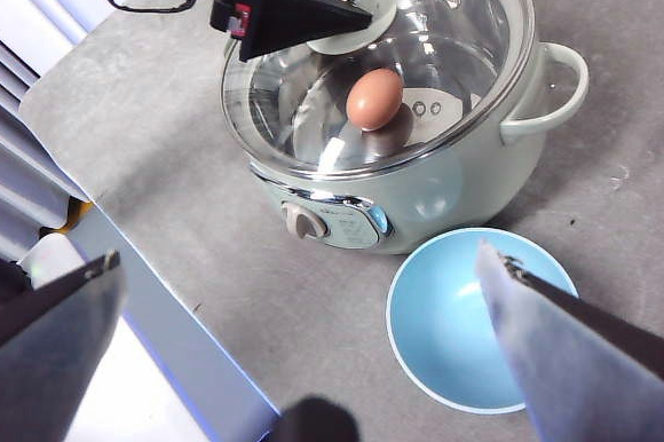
- If this photo were printed across a two-page spread, which page would the bowl at (447, 347) be on, right or left?
- Right.
- Would the lid survive a crop that discards the right half of the image?
- No.
- To push the bowl at (447, 347) off the farther of the photo's left and right edges, which side of it do I poke, left or right?
- Right.
